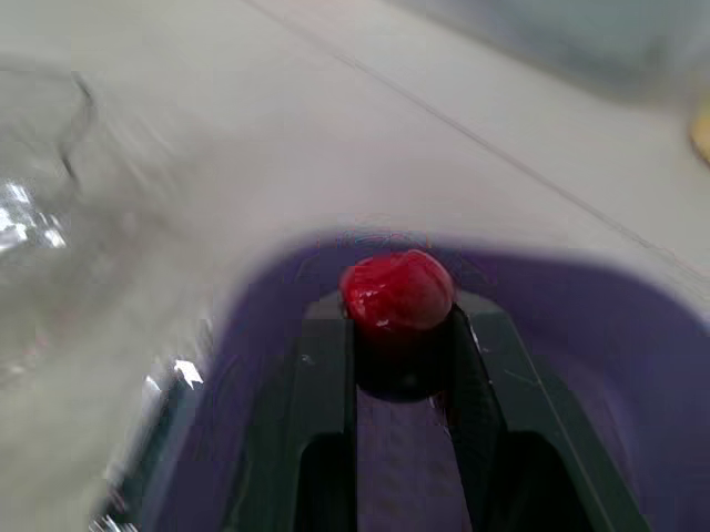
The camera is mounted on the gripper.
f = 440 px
1. Measured from the camera, is point <331, 350> farther than point <107, 244>? (yes/no)
No.
2. Is point <414, 292> at a shallower depth than point <611, 439>? (yes/no)
Yes.
3. Seen from the camera, which is farther off, the single red cherry at pixel <397, 290> or point <171, 151>?
point <171, 151>
4. Estimate the camera's range to point <293, 51>. [cm]
33.9
5. depth from camera for point <524, 351>
[cm]
6.7
